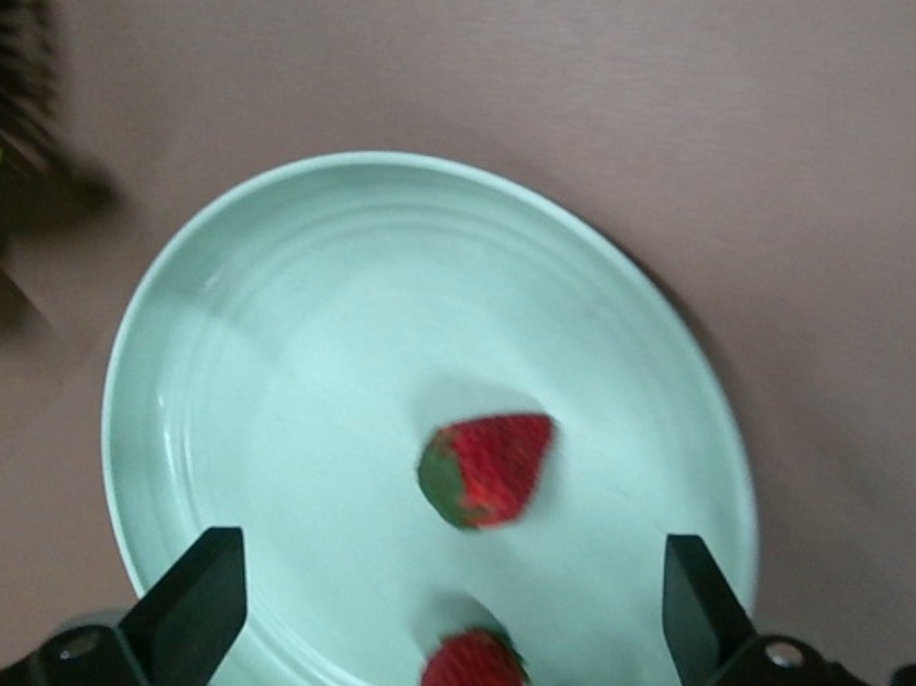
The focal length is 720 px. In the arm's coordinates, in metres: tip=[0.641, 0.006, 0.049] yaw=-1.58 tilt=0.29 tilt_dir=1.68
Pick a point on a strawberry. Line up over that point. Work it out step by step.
Strawberry: at (480, 466)
Going straight down, the gripper lands at: (485, 532)
Offset right in the picture: about -0.001 m
Offset up in the picture: about 0.018 m
Picture right, in the arm's axes = (cos(yaw), sin(yaw)) = (cos(-1.58), sin(-1.58)) = (-0.009, -1.000)
Picture up, in the arm's axes = (-sin(yaw), cos(yaw)) = (1.000, -0.009)
Move = offset right * picture right + offset up * picture up = -0.001 * (-0.009, -1.000) + 0.018 * (1.000, -0.009) = (0.018, 0.001) m
Target = tip + move = (0.641, 0.006) + (0.018, 0.001) = (0.659, 0.007) m
Distance to move = sqrt(0.018^2 + 0.001^2) = 0.018 m
Lined up to begin with (within 0.02 m)? 0.018 < 0.02, so yes
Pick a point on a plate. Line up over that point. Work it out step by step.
Plate: at (361, 300)
Going straight down, the gripper lands at: (485, 532)
Offset right in the picture: about -0.047 m
Offset up in the picture: about 0.057 m
Picture right, in the arm's axes = (cos(yaw), sin(yaw)) = (cos(-1.58), sin(-1.58)) = (-0.009, -1.000)
Picture up, in the arm's axes = (-sin(yaw), cos(yaw)) = (1.000, -0.009)
Move = offset right * picture right + offset up * picture up = -0.047 * (-0.009, -1.000) + 0.057 * (1.000, -0.009) = (0.057, 0.046) m
Target = tip + move = (0.641, 0.006) + (0.057, 0.046) = (0.698, 0.052) m
Distance to move = sqrt(0.057^2 + 0.046^2) = 0.073 m
Lined up to begin with (within 0.02 m)? 0.073 >= 0.02, so no
